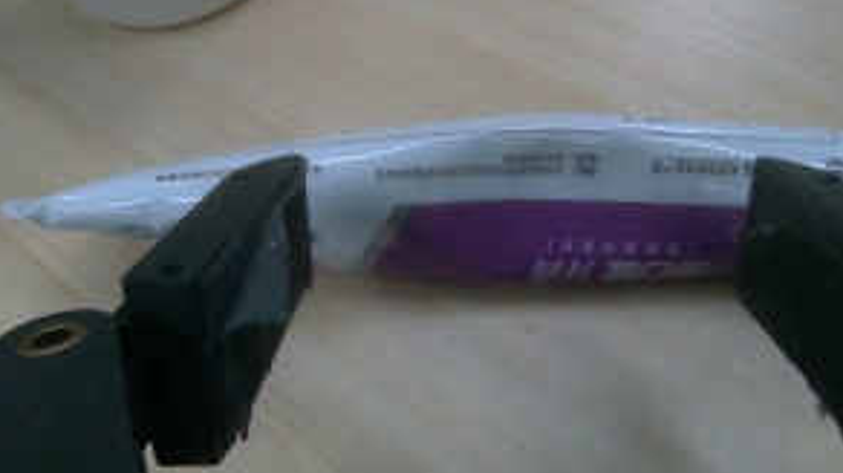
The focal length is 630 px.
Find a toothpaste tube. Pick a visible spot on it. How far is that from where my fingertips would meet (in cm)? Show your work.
Where the fingertips would meet: pixel (516, 186), depth ≈ 11.2 cm
Toothpaste tube: pixel (515, 200), depth ≈ 13.0 cm
Forward = object depth − fingertip depth = 13.0 − 11.2 = 1.8 cm
Right of the fingertips ≈ 0.1 cm
Down from the fingertips ≈ 0.4 cm
Straight-line distance = √(forward² + right² + down²) = √(1.8² + 0.1² + 0.4²) = 1.8 cm
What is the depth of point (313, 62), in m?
0.19
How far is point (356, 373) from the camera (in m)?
0.13
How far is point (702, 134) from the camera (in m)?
0.13
